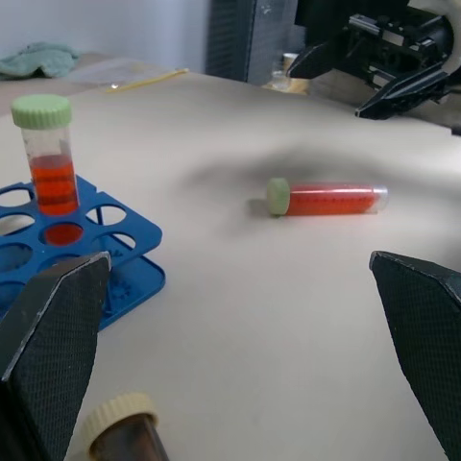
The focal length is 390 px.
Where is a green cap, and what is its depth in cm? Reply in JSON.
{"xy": [34, 110], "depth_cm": 21.2}
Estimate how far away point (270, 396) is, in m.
0.203
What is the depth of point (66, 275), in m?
0.076
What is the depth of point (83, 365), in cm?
8.1
